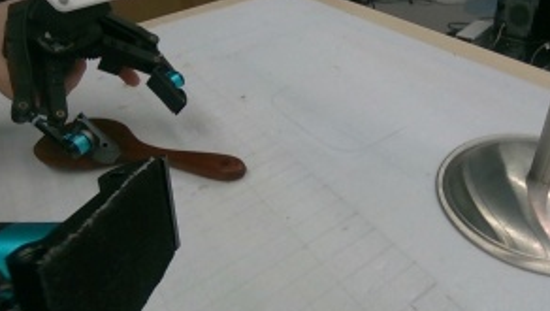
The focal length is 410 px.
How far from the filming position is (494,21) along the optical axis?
1.555 meters

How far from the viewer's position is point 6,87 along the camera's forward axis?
0.346 m

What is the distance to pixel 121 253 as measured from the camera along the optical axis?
7.3 cm

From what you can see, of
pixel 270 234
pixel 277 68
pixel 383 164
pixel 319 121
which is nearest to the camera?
pixel 270 234

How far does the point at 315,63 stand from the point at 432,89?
0.502 feet

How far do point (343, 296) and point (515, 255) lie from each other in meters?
0.113

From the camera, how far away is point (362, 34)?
1.822 feet

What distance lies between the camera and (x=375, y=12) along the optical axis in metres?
0.640

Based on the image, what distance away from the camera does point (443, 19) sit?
2.153m

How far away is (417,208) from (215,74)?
0.319 meters

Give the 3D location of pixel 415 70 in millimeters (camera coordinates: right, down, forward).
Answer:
(161, -98, 455)

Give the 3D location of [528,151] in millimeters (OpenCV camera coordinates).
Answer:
(207, -3, 313)

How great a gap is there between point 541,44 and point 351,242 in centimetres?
162.7

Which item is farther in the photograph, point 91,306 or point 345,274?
point 345,274

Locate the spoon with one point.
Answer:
(142, 155)

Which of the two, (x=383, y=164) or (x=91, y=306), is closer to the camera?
(x=91, y=306)

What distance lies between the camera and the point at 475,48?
499 millimetres

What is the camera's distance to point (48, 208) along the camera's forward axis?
0.360 m
